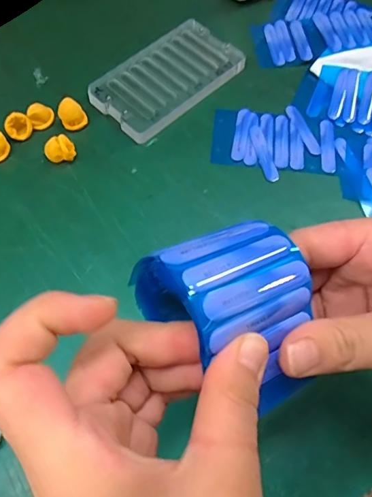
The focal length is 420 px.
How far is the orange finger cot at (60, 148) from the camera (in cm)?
31.9
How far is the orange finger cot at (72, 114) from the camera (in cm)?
33.5
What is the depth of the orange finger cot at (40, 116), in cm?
33.6
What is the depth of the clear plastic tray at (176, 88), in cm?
35.5
